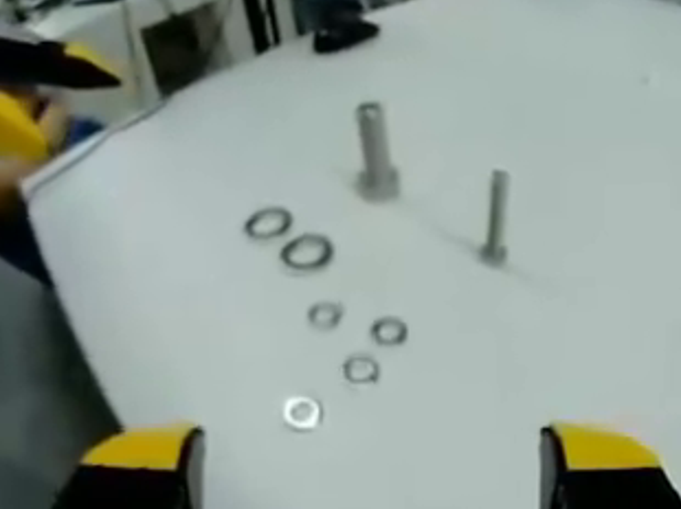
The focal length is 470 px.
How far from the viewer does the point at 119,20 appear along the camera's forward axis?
1722mm

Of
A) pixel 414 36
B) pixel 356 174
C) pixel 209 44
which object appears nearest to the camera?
pixel 356 174

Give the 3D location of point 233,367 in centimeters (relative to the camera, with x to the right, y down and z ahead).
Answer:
(-5.7, 6.1, 24.3)

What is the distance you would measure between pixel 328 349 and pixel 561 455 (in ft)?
0.542

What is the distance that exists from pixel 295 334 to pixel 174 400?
7.6 centimetres

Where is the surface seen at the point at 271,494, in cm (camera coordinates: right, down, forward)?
(-3.1, 10.7, 18.7)

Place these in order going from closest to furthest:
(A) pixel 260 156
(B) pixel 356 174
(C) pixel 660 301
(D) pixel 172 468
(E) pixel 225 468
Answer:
(D) pixel 172 468 < (E) pixel 225 468 < (C) pixel 660 301 < (B) pixel 356 174 < (A) pixel 260 156

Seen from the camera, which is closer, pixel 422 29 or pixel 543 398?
pixel 543 398

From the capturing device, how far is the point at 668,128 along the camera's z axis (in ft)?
1.161

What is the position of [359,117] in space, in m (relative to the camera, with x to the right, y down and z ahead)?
(0.012, -0.091, 0.299)

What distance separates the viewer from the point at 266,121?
45.9cm

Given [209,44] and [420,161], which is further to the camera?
[209,44]

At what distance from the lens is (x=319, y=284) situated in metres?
0.280

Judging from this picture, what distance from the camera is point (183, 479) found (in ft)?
0.275

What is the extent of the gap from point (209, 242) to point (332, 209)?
0.302 ft

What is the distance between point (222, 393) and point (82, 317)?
133mm

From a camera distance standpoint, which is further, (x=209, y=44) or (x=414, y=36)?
(x=209, y=44)

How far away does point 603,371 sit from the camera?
7.95 inches

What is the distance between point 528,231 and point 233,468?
0.733ft

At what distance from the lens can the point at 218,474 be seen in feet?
0.644

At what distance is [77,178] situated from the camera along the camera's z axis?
17.50 inches

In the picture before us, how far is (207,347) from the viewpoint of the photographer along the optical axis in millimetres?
255

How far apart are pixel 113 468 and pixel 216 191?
0.312 meters
